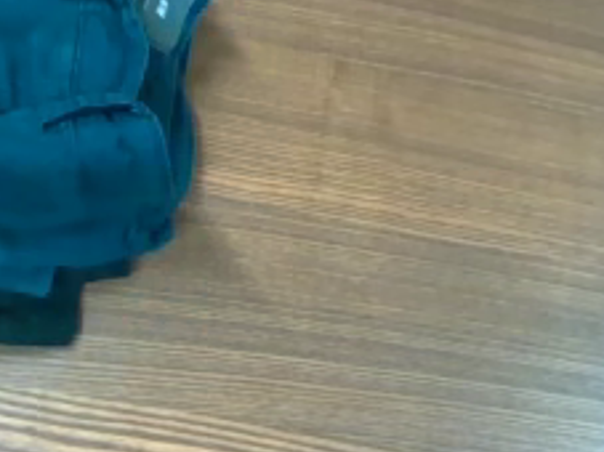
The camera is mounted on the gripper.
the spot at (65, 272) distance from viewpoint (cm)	44.0
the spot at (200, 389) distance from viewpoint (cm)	45.2
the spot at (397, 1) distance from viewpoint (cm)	54.9
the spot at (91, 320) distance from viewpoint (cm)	44.7
